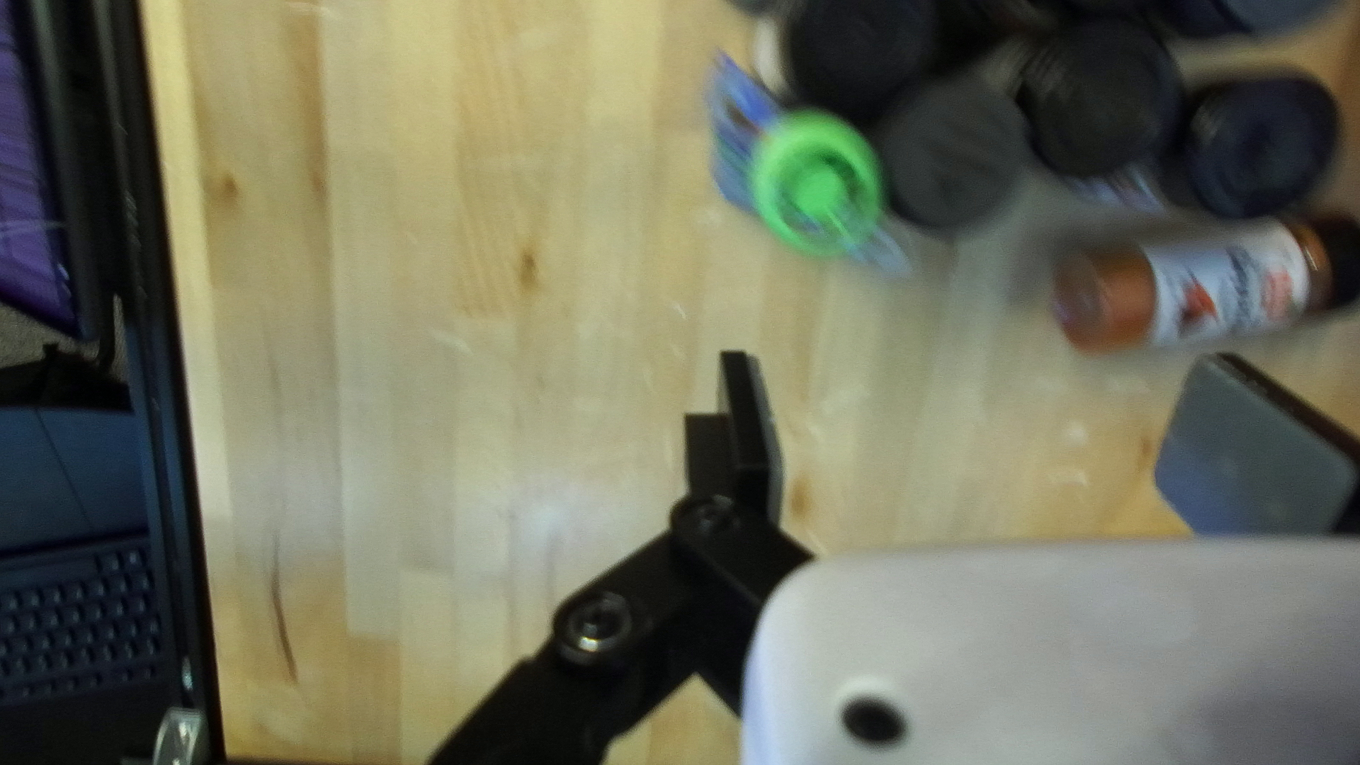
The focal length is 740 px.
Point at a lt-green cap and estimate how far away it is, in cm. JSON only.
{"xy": [814, 166], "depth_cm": 18.3}
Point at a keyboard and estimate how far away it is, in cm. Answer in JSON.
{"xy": [82, 625], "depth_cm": 62.5}
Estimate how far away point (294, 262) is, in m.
0.342
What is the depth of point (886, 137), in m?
0.216
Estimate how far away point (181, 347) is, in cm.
35.5
